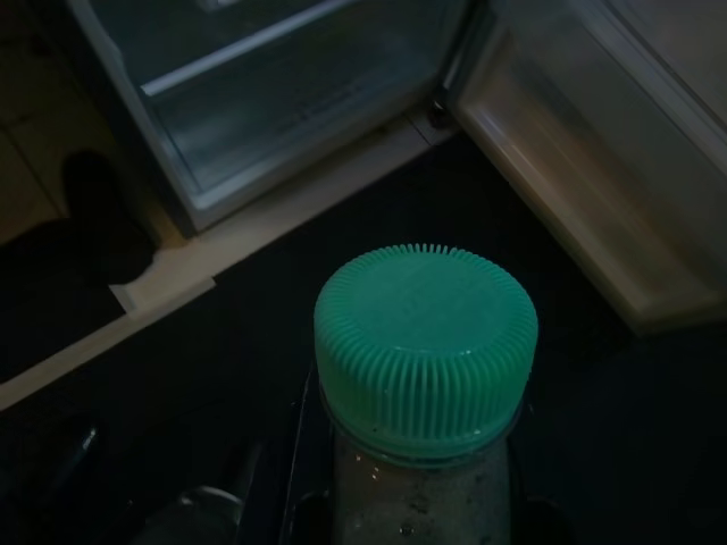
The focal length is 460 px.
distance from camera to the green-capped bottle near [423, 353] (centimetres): 6
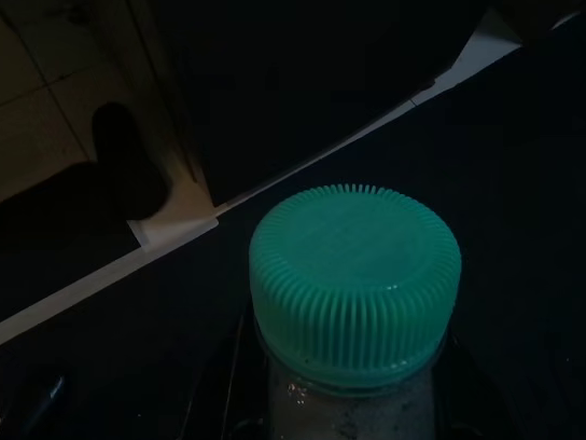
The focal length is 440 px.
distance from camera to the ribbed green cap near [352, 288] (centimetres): 6
